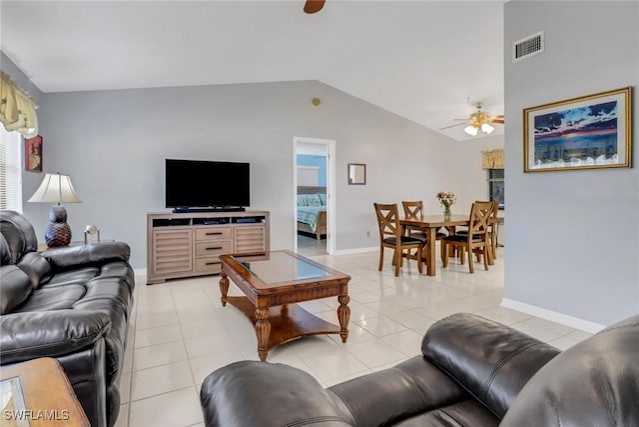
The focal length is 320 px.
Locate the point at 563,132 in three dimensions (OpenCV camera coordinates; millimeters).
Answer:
(2080, -689, 2729)

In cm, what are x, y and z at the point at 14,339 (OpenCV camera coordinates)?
(-105, 43, 110)

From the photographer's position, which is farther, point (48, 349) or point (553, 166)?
point (553, 166)

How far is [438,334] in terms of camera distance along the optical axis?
48.8 inches

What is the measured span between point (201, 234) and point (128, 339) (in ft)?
6.18

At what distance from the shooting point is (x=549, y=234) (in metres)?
2.87

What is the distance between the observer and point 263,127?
203 inches

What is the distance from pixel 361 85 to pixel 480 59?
1.88 meters

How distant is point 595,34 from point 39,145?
563 centimetres

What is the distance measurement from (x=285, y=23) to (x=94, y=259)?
2868 millimetres

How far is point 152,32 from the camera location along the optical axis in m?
2.91

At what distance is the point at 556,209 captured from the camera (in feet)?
9.21

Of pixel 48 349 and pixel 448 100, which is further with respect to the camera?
pixel 448 100

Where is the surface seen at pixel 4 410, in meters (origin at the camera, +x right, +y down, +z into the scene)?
(-0.76, 0.48, 0.78)

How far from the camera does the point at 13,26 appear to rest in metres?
2.48

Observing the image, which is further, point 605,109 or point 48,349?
point 605,109

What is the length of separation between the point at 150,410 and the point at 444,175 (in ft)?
22.7

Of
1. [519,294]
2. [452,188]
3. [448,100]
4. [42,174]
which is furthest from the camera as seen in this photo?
[452,188]

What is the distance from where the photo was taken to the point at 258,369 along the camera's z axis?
0.91 m

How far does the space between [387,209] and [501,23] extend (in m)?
2.48

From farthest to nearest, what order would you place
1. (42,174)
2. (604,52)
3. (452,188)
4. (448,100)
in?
1. (452,188)
2. (448,100)
3. (42,174)
4. (604,52)

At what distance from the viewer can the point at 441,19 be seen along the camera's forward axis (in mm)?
3539

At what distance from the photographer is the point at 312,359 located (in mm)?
2186
